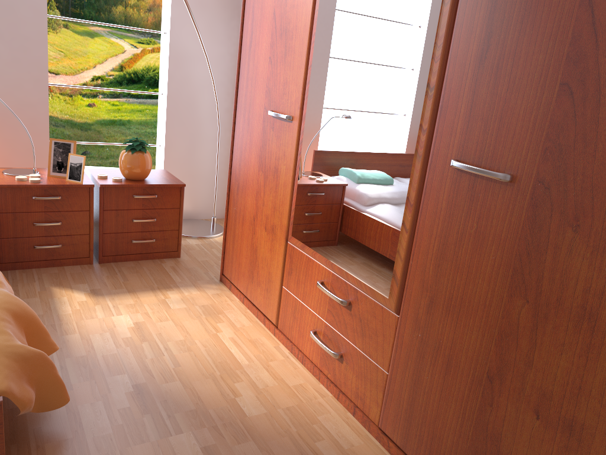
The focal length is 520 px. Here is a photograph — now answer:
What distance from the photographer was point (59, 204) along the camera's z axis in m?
2.55

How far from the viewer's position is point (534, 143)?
1137mm

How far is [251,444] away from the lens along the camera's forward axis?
1.57 metres

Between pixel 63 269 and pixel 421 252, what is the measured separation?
1.92m

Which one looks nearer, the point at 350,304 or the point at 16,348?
the point at 16,348

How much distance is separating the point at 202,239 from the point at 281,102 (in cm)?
145

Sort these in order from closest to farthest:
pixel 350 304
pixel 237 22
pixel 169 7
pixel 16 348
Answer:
1. pixel 16 348
2. pixel 350 304
3. pixel 169 7
4. pixel 237 22

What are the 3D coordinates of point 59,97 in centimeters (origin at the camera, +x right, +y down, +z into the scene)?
(-224, -119, 483)

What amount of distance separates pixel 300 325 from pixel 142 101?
3.72 metres

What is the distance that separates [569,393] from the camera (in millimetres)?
1092

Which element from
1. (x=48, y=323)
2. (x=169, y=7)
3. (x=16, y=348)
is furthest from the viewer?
(x=169, y=7)

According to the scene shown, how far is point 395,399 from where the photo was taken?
61.8 inches

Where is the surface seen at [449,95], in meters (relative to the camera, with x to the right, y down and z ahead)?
(0.37, -0.34, 1.34)

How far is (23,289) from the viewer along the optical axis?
2359 mm

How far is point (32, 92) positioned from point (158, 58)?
2180 millimetres

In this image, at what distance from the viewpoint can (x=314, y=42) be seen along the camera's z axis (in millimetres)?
1849

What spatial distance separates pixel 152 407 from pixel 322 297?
2.22ft

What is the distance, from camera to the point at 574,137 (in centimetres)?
106

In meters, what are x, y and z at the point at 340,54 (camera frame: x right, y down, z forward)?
(0.12, -0.57, 1.72)

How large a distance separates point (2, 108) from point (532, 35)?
281cm

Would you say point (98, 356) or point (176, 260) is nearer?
point (98, 356)

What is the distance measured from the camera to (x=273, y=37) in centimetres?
212

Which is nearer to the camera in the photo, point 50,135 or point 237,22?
point 237,22
